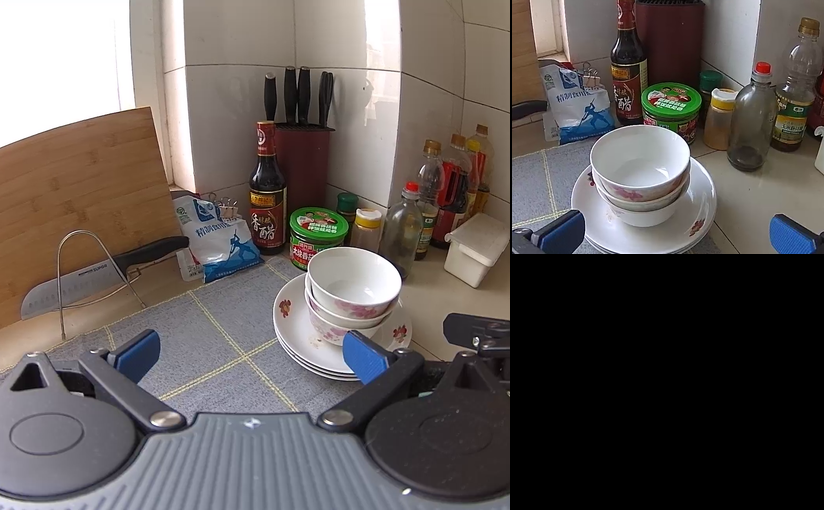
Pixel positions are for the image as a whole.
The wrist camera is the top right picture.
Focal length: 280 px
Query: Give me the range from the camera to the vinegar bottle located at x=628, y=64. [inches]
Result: 20
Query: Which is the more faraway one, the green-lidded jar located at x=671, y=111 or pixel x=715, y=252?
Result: green-lidded jar located at x=671, y=111
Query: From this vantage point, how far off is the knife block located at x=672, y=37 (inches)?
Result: 21
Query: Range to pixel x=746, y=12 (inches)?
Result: 17
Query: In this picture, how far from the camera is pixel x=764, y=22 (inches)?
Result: 16
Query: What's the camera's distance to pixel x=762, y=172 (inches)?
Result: 18
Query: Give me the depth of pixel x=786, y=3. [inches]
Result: 16
